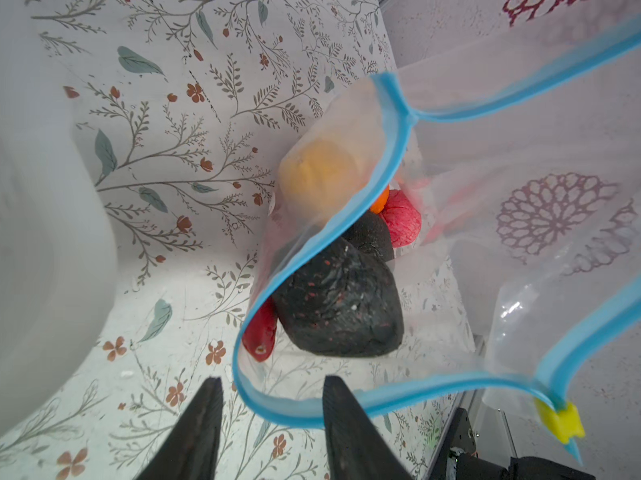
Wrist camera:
**Question:** Please tell me the depth of pixel (335, 42) as seen from the camera.
**Answer:** Approx. 16.4 inches.

**Question:** If I'm looking through this camera, how far away is pixel (346, 453)?
**Answer:** Approx. 2.8 inches.

**Question:** How far back from the lens is pixel (108, 151)?
**Answer:** Approx. 6.2 inches.

**Question:** Along the viewing direction, how far away is pixel (535, 440)?
**Answer:** Approx. 26.5 inches.

**Question:** How far off is pixel (371, 49) from whoever took this picture?
**Answer:** Approx. 20.2 inches.

